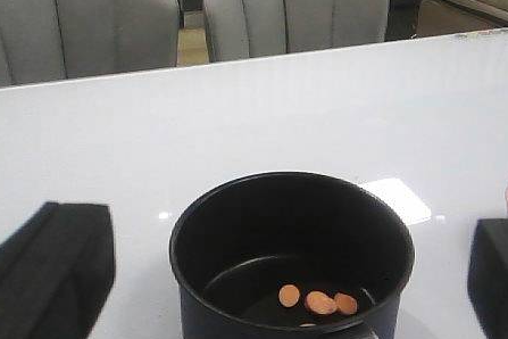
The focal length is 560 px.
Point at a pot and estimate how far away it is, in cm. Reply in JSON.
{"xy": [261, 233], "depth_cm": 47.0}
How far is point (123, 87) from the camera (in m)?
0.79
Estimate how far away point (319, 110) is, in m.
0.75
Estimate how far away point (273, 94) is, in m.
0.79
